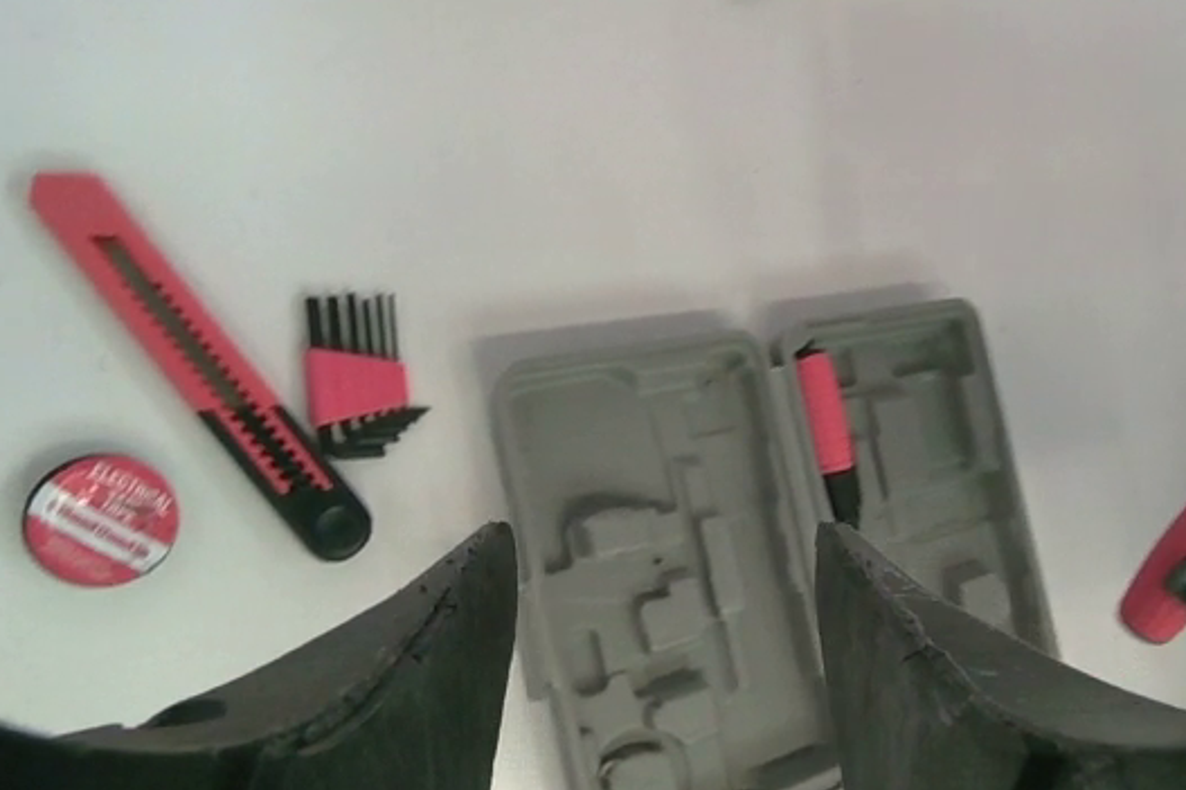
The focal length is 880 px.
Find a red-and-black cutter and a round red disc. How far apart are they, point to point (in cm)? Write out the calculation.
Red-and-black cutter: pixel (77, 208), depth ≈ 28.7 cm
Round red disc: pixel (102, 518), depth ≈ 27.6 cm
Offset across the image ≈ 10.3 cm
Depth offset = 28.7 - 27.6 = 1.1 cm
Straight-line distance = √(offset across the image² + depth offset²) = √(10.3² + 1.1²) = 10.4 cm
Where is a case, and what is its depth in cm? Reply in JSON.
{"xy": [662, 485], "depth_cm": 36.6}
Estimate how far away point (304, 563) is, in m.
0.310
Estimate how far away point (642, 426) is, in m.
0.367
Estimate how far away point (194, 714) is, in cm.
7.2
